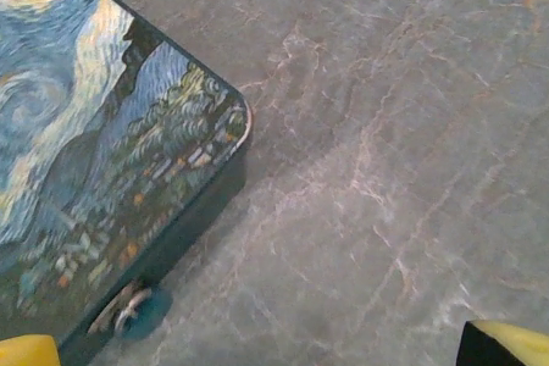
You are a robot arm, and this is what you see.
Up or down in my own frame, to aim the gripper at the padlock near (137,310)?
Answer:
down
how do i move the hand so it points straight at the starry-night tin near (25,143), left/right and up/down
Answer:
8.2 cm left; 0.6 cm up
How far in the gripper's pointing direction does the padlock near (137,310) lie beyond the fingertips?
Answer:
8.0 cm
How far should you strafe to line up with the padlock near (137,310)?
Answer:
4.8 cm left
